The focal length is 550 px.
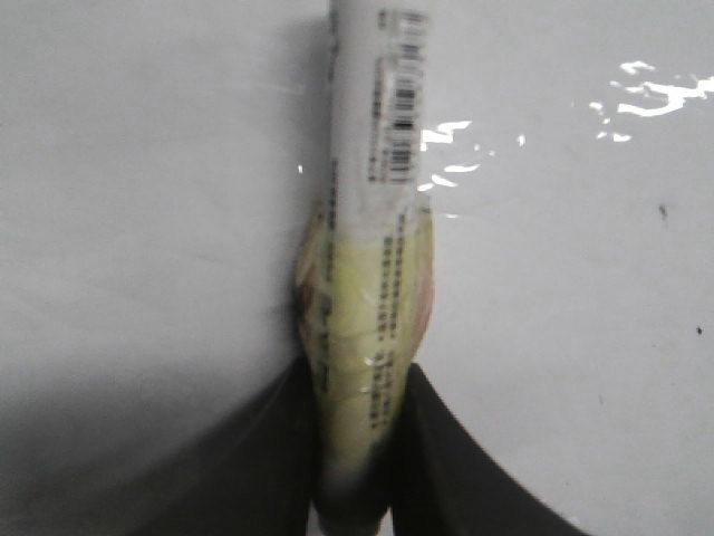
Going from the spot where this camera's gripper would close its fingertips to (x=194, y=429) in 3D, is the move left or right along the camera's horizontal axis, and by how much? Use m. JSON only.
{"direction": "left", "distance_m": 0.035}

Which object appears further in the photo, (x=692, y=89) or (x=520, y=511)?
(x=692, y=89)

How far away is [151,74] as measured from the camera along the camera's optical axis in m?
0.103

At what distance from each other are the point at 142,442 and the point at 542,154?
10.7 centimetres

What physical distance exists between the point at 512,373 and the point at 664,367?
42 millimetres

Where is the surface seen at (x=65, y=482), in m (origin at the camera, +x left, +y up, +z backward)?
(0.062, -0.051, -0.119)

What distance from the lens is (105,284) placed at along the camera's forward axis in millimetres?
111

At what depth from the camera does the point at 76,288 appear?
110mm

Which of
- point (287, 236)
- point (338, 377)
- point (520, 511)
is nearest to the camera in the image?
point (520, 511)

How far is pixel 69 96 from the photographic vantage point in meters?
0.101

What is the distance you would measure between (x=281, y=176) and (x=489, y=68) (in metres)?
0.048

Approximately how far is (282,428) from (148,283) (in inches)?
1.80

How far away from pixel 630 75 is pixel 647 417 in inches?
3.42

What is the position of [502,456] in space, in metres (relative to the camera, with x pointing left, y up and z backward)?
(-0.036, -0.053, -0.139)

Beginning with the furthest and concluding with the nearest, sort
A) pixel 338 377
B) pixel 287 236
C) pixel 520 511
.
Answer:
pixel 287 236 > pixel 338 377 > pixel 520 511

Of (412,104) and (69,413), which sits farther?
(69,413)

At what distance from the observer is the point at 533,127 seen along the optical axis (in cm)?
11.9

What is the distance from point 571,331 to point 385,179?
0.076m

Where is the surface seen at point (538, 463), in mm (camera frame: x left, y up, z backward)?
(-46, -56, -142)

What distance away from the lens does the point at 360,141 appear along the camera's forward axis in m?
0.082

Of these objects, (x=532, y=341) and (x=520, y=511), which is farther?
(x=532, y=341)

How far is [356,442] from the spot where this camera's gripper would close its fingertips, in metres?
0.021

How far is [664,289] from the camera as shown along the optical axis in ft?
0.448

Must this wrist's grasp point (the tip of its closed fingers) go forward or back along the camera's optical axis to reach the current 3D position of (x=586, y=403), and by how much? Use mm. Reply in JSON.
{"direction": "forward", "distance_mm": 24}

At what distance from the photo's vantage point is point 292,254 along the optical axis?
114mm

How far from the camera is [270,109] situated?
0.108m

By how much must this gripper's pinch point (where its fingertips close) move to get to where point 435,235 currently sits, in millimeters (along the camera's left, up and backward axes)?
(-18, 35, -6)
